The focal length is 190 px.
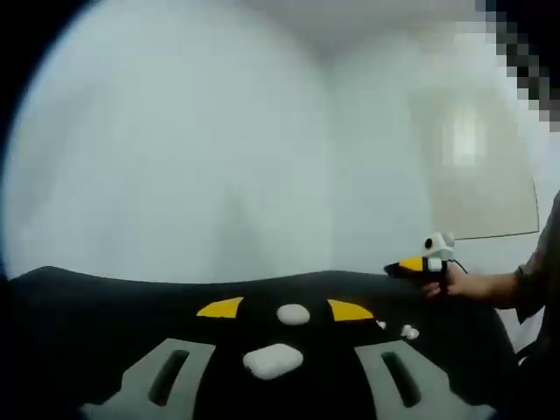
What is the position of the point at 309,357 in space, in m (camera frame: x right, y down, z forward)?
(0.026, 0.157, 0.160)

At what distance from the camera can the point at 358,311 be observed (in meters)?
0.089

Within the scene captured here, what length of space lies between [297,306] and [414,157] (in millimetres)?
771

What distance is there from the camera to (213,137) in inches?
20.59

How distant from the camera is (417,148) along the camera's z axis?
0.625 m

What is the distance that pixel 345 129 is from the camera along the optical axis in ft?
2.943

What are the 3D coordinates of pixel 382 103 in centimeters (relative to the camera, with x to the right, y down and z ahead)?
(50.5, -58.5, 73.5)

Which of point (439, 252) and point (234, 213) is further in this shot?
point (234, 213)

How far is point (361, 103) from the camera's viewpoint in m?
0.822

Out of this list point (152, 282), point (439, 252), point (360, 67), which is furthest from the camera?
point (360, 67)

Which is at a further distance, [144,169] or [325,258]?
[325,258]

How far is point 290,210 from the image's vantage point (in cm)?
72.3

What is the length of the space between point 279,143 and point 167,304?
2.176 ft

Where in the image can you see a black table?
(105, 306)

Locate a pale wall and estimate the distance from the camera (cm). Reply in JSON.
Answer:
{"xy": [175, 131], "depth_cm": 43.6}

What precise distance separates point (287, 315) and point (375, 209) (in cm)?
67.4

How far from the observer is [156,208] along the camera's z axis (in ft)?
1.325

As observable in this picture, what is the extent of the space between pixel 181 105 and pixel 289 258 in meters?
0.676

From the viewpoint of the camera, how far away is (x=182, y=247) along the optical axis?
0.450 m
